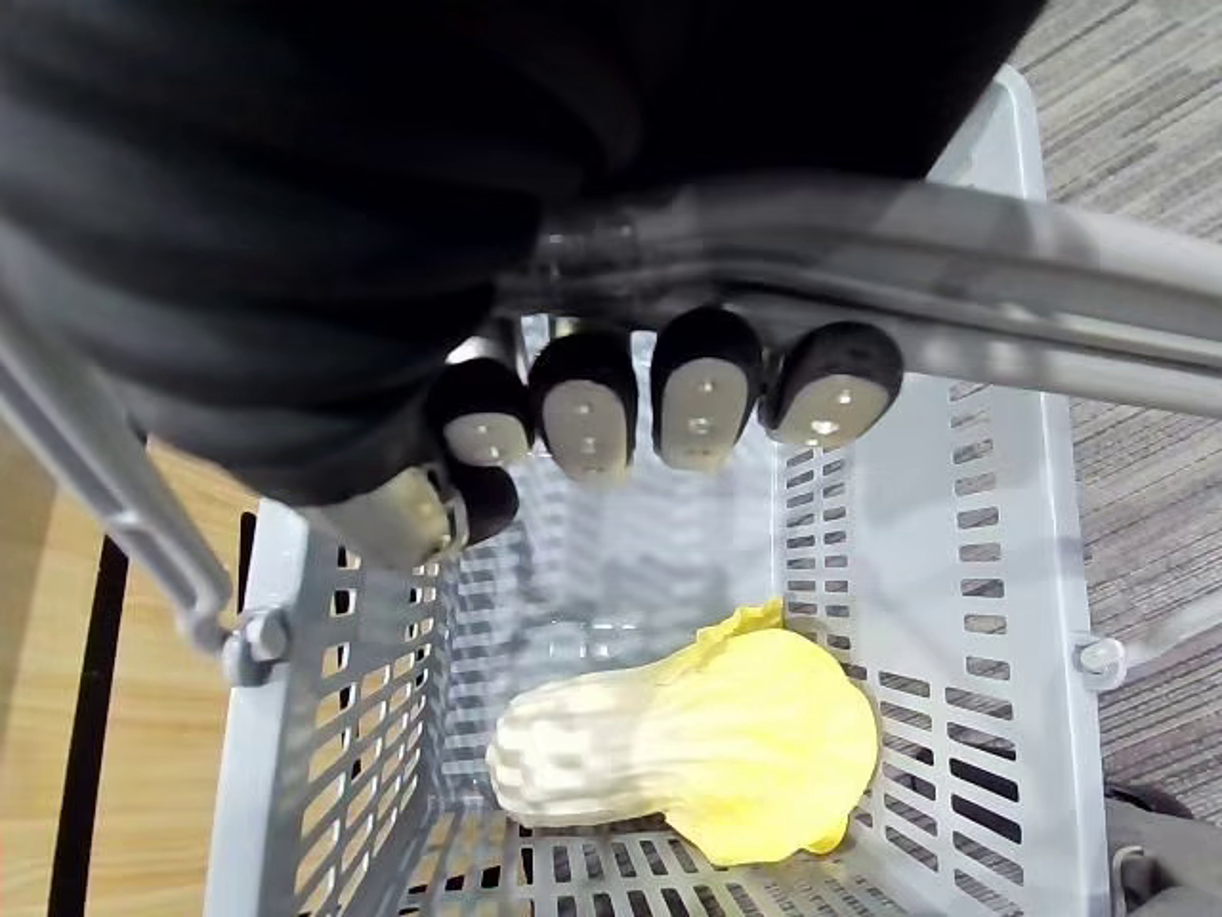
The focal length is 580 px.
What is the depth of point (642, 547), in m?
0.358
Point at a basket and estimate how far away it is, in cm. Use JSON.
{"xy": [919, 549], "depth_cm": 23.8}
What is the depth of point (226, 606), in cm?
11.8
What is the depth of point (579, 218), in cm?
7.1
